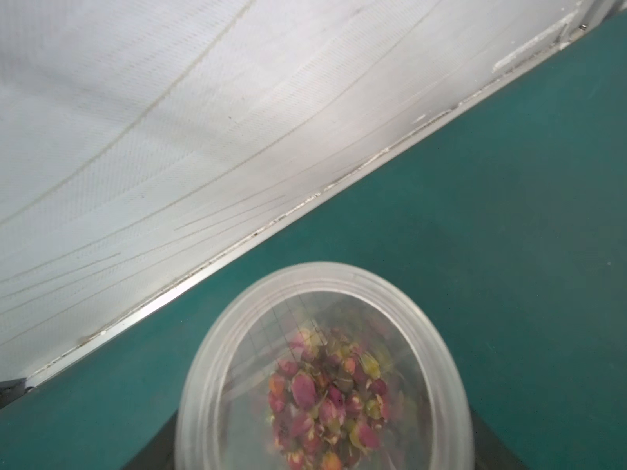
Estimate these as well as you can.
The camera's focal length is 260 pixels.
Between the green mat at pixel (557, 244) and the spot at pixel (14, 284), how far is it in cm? Roughly 36.8 cm in a straight line.
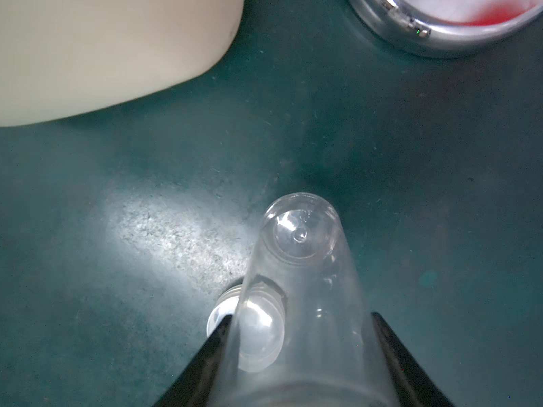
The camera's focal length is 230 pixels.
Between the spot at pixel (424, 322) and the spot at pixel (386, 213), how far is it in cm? Roughly 8.9 cm in a straight line.
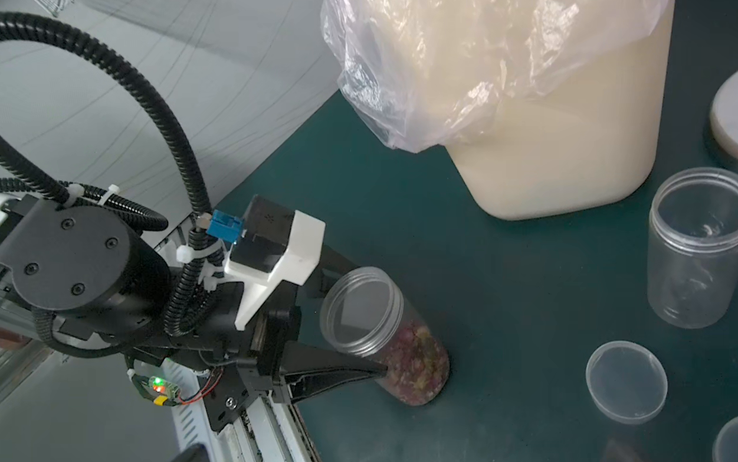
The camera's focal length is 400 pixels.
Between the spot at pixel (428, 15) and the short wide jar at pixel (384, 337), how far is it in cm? Roughly 19.3 cm in a straight line.
